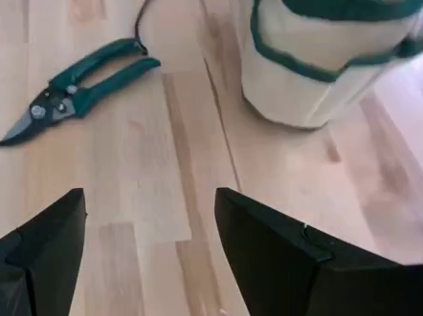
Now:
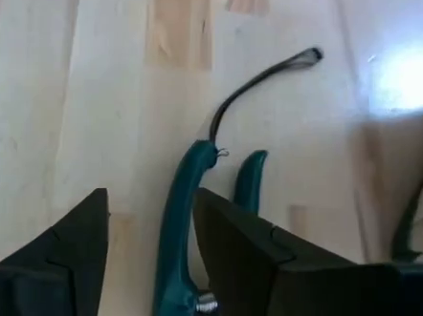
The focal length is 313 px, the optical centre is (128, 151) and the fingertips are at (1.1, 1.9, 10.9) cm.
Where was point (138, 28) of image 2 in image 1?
[63, 10]
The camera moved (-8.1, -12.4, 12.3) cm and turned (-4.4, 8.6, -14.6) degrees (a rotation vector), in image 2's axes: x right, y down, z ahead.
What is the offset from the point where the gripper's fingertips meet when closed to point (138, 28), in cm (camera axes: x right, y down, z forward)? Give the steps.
Same point in image 1: (63, 10)
Lens distortion: small
Without the rotation = (63, 10) rotated by (4.4, -8.6, 14.6) degrees = (53, -45)
Disparity in x = 53 - 138 = -85 px
Pixels from centre = 53 - 128 = -75 px
Depth = (focal length × move right - pixels from centre × move ahead) / disparity = (313 × (-8.1) - (-75) × 12.3) / (-85) = (-2535.3 - (-922.5)) / (-85) = -1612.8 / (-85) = 19.0 cm
Right of the camera = (x - centre x) × depth / focal length = (138 - 128) × 19.0 / 313 = 0.6 cm
Down from the camera = (y - centre y) × depth / focal length = (28 - 151) × 19.0 / 313 = -7.5 cm
Offset = (right, down, depth) - fingertips = (0.6, -7.5, 19.0) - (1.1, 1.9, 10.9) = (-0.5, -9.4, 8.1) cm
Would closing now pinch that exact spot? no
